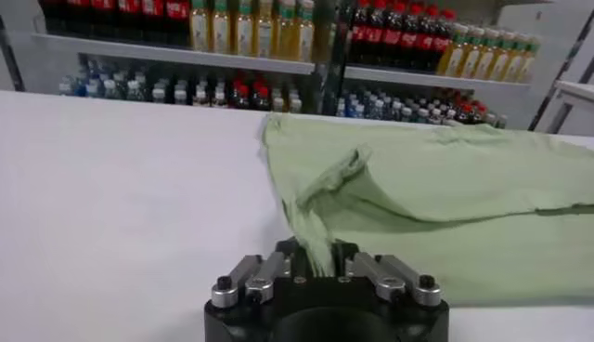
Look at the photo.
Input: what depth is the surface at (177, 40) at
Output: About 102.0 centimeters
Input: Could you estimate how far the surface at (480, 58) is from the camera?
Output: About 124.4 centimeters
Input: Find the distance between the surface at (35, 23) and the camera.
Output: About 93.5 centimeters
